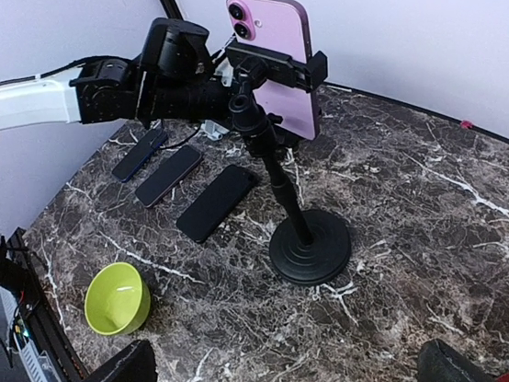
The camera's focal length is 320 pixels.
### how much to nudge the hand left or right for the stand @ (x=311, y=242)
Round it.
right: 3 centimetres

### Does the end effector need a leftward or rightward shift to align with the pink phone?
left

### Give me the range from the camera to the pink phone. Round it.
20 centimetres

### how much further forward from fingertips to the stand @ (x=311, y=242)
Round it.
29 centimetres

